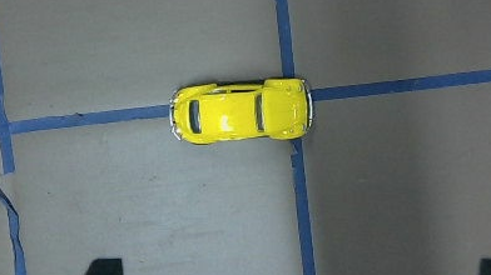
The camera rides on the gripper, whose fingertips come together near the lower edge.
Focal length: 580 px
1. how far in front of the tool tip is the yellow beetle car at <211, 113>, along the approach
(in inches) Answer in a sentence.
Ignoring sideways offset, the yellow beetle car at <211, 113> is ahead of the fingertips along the approach axis by 10.9 inches.
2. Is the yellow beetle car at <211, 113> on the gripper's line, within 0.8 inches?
no
